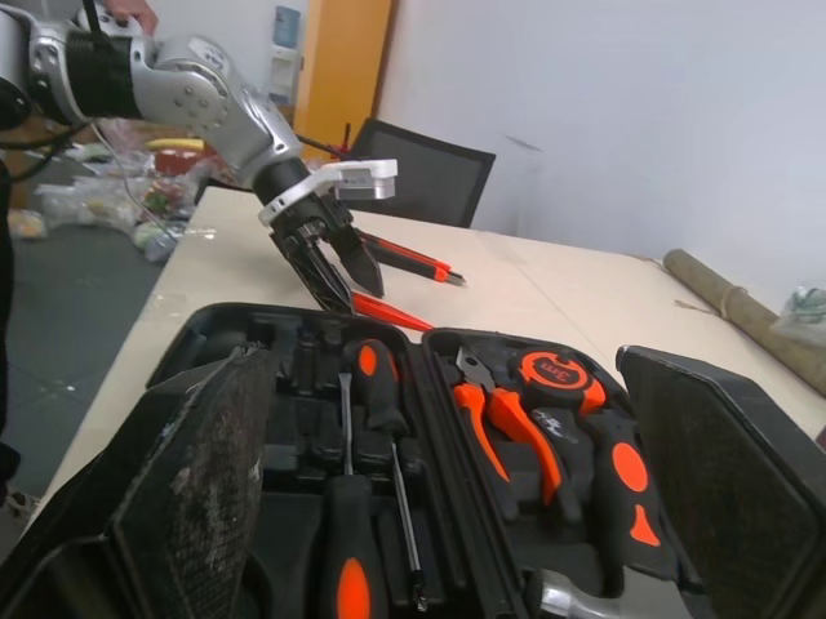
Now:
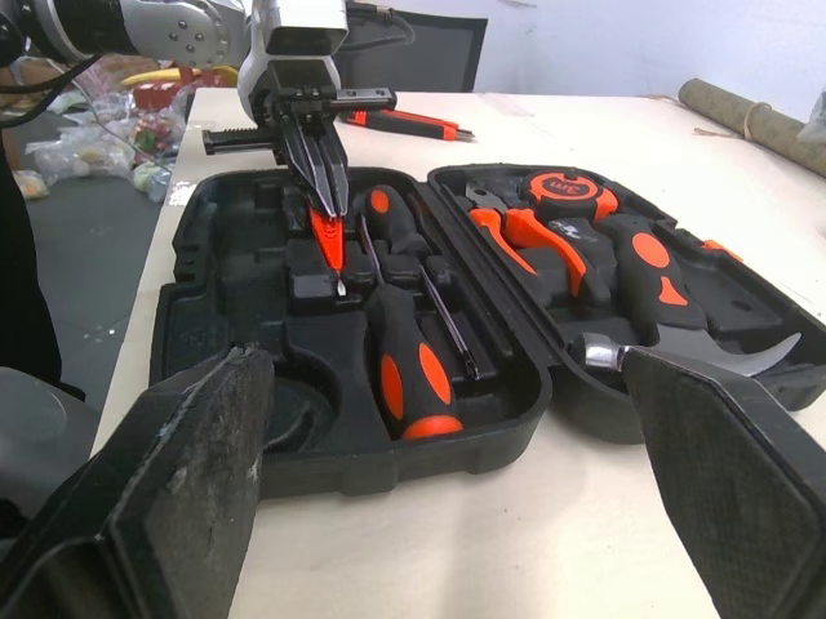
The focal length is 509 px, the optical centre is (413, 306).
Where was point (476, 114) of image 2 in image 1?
[471, 255]
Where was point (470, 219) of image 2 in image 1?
[452, 400]
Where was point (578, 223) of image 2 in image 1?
[562, 417]
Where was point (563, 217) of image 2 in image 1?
[548, 406]
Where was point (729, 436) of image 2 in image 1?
on the gripper
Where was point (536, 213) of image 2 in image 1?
[521, 398]
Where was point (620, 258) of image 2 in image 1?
[598, 468]
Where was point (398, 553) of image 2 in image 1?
out of view
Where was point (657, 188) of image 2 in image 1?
hidden
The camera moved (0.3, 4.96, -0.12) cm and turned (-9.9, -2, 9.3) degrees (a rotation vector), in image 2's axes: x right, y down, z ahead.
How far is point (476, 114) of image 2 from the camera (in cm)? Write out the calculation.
Same point in image 1: (471, 255)
Lens distortion: small
Without the rotation = (471, 255) rotated by (9.9, 2, -9.3) degrees = (475, 153)
Shift in y = 153 - 114 = 39 px
Pixels from centre = 153 - 306 = -153 px
Depth = (focal length * move down - pixels from centre * move ahead) / shift = (509 * 4.96 - (-153) * (-0.12)) / 39 = (2524.64 - 18.36) / 39 = 2506.28 / 39 = 64.3 cm
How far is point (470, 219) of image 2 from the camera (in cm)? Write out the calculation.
Same point in image 1: (452, 400)
Lens distortion: small
Without the rotation = (452, 400) rotated by (9.9, 2, -9.3) degrees = (477, 303)
Shift in y = 303 - 219 = 84 px
Pixels from centre = 303 - 306 = -3 px
Depth = (focal length * move down - pixels from centre * move ahead) / shift = (509 * 4.96 - (-3) * (-0.12)) / 84 = (2524.64 - 0.36) / 84 = 2524.28 / 84 = 30.1 cm
